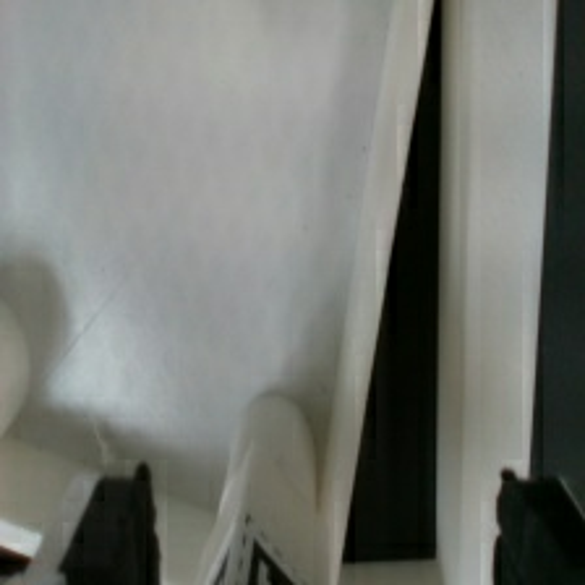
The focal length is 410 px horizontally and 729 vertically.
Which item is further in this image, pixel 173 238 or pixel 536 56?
pixel 173 238

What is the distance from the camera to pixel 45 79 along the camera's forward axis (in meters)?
0.140

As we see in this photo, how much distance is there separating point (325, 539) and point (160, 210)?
84 mm

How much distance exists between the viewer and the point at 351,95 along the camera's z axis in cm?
13.4

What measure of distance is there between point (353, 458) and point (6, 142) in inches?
5.38

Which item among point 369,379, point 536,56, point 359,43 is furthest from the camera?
point 369,379

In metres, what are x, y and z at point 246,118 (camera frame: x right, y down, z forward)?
(-0.017, -0.032, 0.138)

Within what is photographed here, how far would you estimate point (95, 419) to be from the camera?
0.538 ft

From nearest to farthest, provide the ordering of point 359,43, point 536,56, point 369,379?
point 536,56 → point 359,43 → point 369,379

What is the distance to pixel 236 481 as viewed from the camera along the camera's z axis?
131 millimetres

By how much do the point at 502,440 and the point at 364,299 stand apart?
0.050m

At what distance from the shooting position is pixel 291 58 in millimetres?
133

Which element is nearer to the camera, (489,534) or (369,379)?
(489,534)

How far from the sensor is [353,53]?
0.432 feet

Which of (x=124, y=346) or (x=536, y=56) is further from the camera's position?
(x=124, y=346)

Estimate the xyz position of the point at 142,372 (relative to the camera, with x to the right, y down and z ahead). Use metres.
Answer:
(-0.059, 0.018, 0.159)

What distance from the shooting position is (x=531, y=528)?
0.074m

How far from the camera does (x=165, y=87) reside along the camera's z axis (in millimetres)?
138

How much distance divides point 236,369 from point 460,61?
0.314ft

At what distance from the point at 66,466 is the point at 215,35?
0.370ft

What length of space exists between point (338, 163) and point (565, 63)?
0.239 ft

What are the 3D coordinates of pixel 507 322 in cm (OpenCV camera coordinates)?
(6.0, 0.6, 11.8)

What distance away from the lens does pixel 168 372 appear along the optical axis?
0.158 metres
